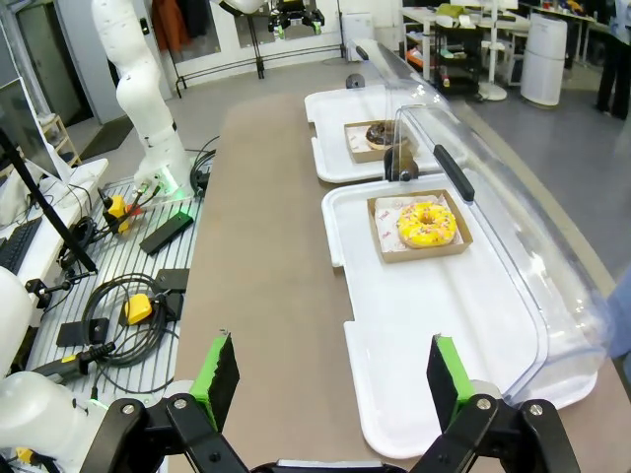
front-most of the spot at pixel (73, 174), the spot at pixel (320, 427)	the spot at pixel (320, 427)
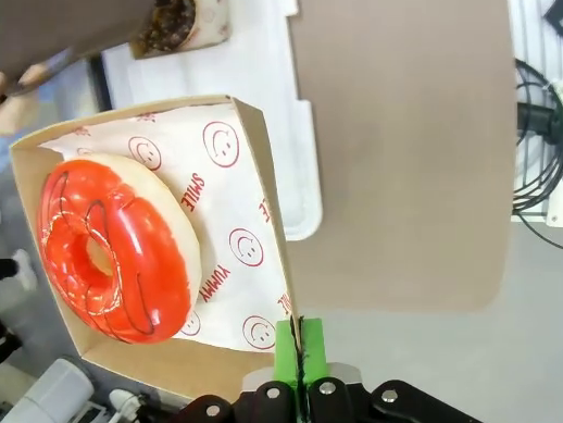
front-most of the spot at pixel (523, 237), the spot at pixel (511, 134)	the spot at pixel (511, 134)
